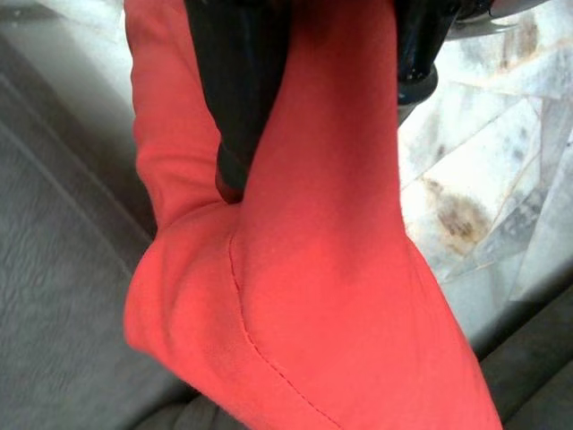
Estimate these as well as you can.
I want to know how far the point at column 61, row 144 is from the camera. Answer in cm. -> about 24.1 centimetres
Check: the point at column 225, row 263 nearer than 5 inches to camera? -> yes
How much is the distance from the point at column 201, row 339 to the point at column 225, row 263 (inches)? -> about 0.7 inches
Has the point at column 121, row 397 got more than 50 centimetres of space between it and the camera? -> no
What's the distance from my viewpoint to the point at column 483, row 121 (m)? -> about 0.777 metres
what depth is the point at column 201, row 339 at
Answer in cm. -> about 6.9 centimetres
